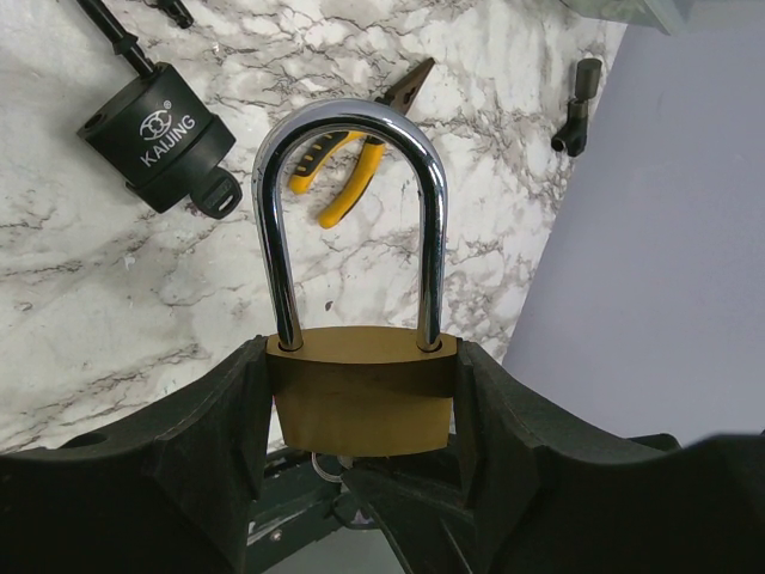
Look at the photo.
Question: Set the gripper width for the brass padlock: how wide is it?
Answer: About 46 millimeters across.

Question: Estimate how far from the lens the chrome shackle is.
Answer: 100 millimeters.

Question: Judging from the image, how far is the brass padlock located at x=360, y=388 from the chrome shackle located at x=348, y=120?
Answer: About 69 millimeters apart.

